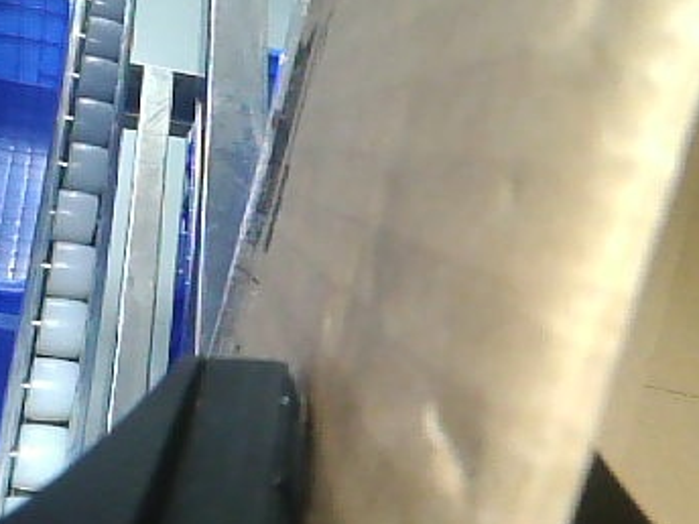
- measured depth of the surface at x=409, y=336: 8.1 cm
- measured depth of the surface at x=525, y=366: 6.6 cm
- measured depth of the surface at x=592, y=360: 6.5 cm
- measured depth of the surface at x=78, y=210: 58.0 cm
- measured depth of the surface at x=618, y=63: 6.4 cm
